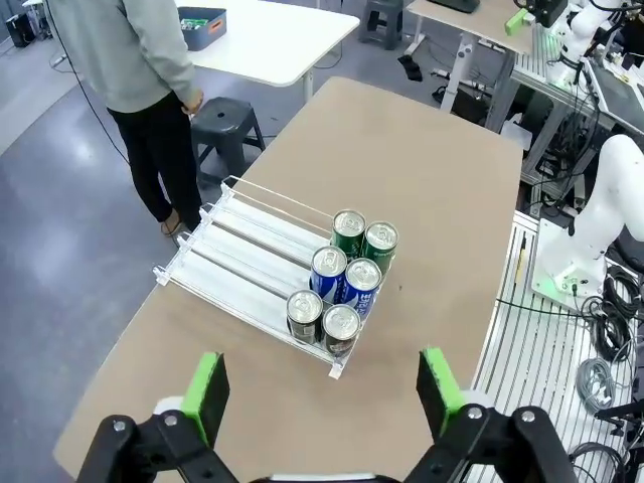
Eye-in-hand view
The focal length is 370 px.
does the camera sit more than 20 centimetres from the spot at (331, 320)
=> yes
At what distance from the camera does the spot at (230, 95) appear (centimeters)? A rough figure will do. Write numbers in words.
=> two hundred thirty-two centimetres
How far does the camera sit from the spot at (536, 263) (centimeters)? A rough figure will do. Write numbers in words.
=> eighty-four centimetres
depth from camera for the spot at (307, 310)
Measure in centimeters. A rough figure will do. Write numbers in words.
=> fifty centimetres
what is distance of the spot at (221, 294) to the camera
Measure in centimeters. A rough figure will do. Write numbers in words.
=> sixty-three centimetres
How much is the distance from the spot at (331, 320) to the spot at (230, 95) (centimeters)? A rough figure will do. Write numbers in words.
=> two hundred twenty-five centimetres
